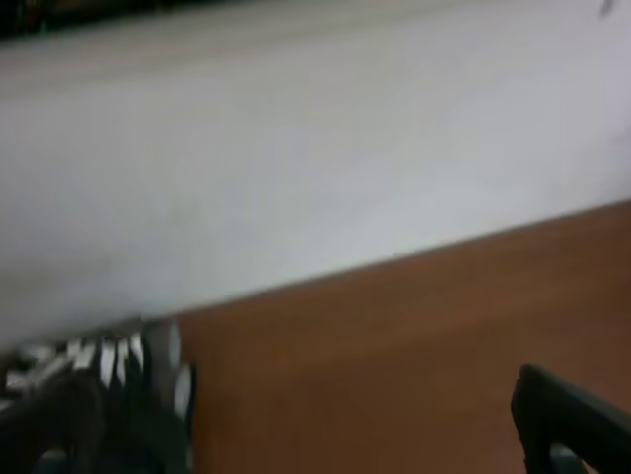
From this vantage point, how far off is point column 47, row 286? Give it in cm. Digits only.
55.4
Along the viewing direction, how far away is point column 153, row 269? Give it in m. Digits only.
0.577
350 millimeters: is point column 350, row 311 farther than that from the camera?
Yes
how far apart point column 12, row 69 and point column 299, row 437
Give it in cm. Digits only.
48.2
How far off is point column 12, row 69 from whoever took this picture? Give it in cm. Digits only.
38.7
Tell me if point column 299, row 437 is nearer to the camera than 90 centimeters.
Yes
